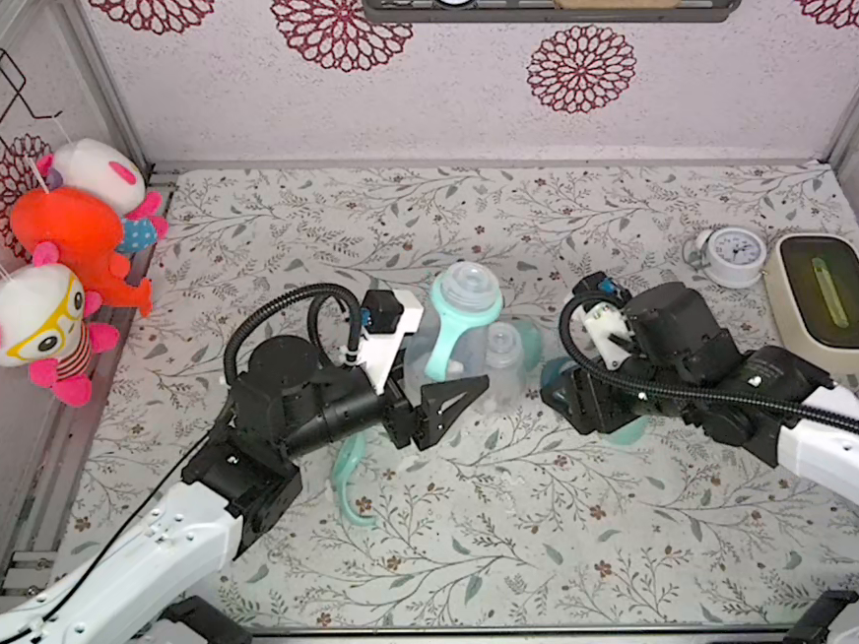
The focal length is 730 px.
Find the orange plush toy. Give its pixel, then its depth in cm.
(81, 224), 90.8 cm
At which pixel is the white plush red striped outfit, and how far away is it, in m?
(38, 313), 0.817 m
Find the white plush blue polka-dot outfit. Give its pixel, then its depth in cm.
(97, 169), 95.5 cm
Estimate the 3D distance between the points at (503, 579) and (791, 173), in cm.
82.1
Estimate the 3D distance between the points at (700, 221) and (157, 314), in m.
0.840
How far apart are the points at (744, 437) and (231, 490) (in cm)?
40.3
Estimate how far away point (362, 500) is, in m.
0.881
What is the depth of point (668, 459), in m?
0.920
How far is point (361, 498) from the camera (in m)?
0.882
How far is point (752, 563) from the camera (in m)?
0.838
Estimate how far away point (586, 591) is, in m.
0.820
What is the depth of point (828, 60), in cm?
113.5
